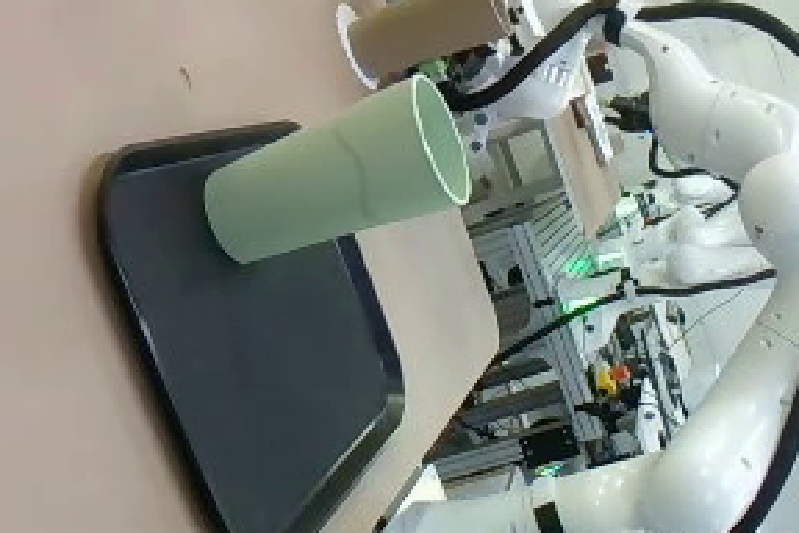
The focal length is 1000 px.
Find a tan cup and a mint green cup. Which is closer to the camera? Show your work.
Tan cup: pixel (459, 15), depth: about 96.8 cm
Mint green cup: pixel (373, 167), depth: about 58.7 cm
Comparison: 58.7 < 96.8
Closer to the camera: mint green cup
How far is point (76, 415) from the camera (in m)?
0.458
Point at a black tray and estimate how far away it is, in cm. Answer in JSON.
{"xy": [267, 356], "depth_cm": 65.8}
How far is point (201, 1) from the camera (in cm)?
69.8
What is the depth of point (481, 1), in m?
0.956
